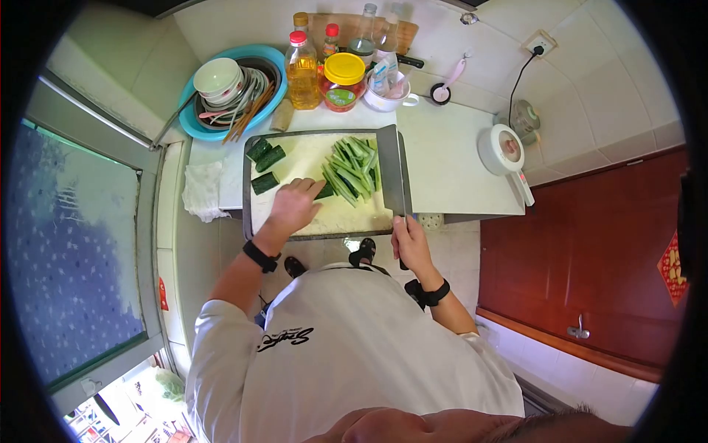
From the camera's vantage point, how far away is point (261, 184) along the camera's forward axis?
0.50 m

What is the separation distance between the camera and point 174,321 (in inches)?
18.82

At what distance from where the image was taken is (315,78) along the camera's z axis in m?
0.45

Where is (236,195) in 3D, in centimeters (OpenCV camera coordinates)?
(-29.4, -7.6, 52.9)

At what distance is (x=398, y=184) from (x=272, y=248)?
0.903 ft

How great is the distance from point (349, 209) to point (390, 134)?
21.0 cm

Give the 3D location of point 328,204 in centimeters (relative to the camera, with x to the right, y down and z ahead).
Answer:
(-5.1, -5.0, 54.2)

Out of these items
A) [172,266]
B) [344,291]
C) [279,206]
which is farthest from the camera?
[172,266]

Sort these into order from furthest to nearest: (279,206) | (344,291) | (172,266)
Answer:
1. (172,266)
2. (279,206)
3. (344,291)

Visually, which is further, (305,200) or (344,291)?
(305,200)

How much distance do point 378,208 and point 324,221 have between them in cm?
13.8

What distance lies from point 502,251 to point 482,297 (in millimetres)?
370

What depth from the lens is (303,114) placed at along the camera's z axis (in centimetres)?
55.3

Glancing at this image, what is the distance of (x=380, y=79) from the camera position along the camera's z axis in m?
0.46

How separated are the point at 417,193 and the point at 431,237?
81.0cm

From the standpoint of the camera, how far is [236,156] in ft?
1.74

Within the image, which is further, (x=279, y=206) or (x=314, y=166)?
(x=314, y=166)

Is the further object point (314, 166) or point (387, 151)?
point (314, 166)

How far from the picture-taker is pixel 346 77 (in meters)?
0.43

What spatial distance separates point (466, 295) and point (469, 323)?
129.2cm

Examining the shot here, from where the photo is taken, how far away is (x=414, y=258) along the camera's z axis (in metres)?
0.42

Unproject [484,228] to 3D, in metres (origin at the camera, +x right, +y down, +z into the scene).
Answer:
(1.039, 0.024, 1.538)

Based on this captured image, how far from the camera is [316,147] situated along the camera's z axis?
553 millimetres
